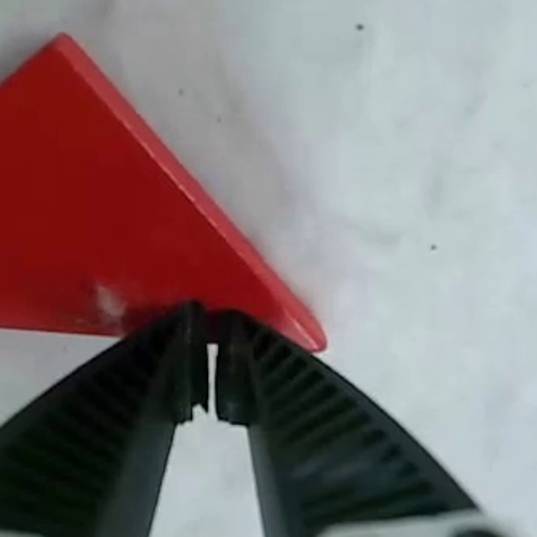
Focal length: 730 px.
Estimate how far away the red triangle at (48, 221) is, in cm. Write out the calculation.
True span ≈ 4.8 cm
Opposite edges: (40, 331), (62, 35)
Apparent span = √((62 - 40)² + (331 - 35)²) = 297 px
Depth = focal length × true span / apparent span = 730 × 4.8 / 297 = 11.8 cm
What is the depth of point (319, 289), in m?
0.129
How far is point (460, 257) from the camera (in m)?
0.128
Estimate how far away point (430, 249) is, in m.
0.128
